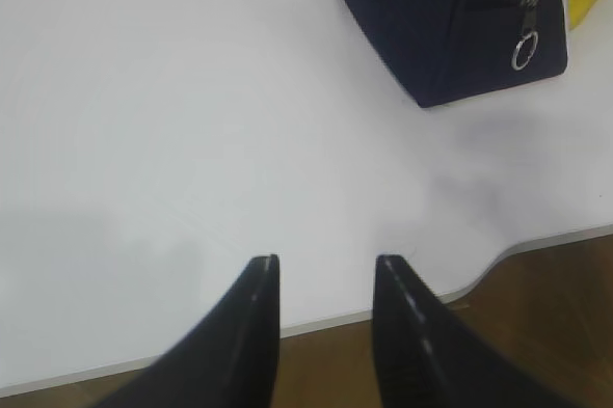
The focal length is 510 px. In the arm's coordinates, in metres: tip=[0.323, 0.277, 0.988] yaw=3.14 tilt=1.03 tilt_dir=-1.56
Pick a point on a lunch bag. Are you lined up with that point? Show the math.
Lunch bag: pixel (452, 9)
Spot straight below the gripper: below the picture
Error right in the picture ≈ 0.092 m
Error up in the picture ≈ 0.269 m
Picture right, in the arm's axes = (cos(yaw), sin(yaw)) = (cos(3.14), sin(3.14)) = (-1.000, 0.002)
Picture up, in the arm's axes = (-sin(yaw), cos(yaw)) = (-0.002, -1.000)
Move = error right × picture right + error up × picture up = 0.092 × (-1.000, 0.002) + 0.269 × (-0.002, -1.000) = (-0.093, -0.269) m
Goal = tip + move = (0.323, 0.277) + (-0.093, -0.269) = (0.230, 0.008) m
Distance to move = √((-0.093)² + (-0.269)²) = 0.285 m
Lined up (within 0.02 m)? 0.285 ≥ 0.02, so no
